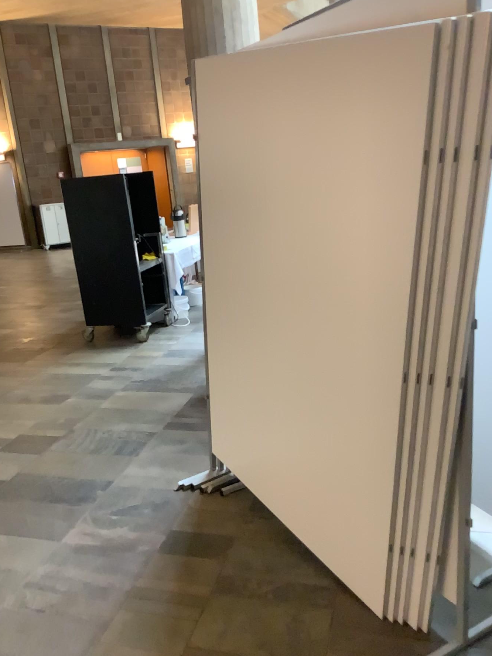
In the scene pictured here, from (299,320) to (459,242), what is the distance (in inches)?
27.5

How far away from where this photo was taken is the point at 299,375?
2.12m

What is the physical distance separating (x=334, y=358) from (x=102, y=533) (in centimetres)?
139

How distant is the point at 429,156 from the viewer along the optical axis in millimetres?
1450

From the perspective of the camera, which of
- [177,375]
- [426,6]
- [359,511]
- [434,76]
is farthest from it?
[177,375]

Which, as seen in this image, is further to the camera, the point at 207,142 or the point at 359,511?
the point at 207,142

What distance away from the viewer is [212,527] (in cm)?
255

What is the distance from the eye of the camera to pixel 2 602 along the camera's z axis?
2.22 metres

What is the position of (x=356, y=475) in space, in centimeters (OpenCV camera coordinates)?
(37, 48, 194)

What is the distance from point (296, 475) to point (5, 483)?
171 centimetres

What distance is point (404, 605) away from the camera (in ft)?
6.34

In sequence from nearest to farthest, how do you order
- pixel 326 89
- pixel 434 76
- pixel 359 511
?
pixel 434 76
pixel 326 89
pixel 359 511

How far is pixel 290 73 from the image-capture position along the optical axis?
1808 mm

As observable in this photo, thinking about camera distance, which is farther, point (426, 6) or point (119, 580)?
point (119, 580)

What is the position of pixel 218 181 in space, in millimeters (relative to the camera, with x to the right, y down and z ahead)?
(-108, -577, 2306)

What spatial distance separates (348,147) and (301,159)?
225mm

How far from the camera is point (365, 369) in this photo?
1805mm

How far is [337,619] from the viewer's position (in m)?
2.00

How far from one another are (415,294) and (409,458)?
19.9 inches

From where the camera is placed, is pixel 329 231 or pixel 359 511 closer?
pixel 329 231

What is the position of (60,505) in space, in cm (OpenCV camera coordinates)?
(-90, 86, 284)

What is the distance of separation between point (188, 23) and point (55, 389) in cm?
282

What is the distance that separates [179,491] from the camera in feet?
9.36
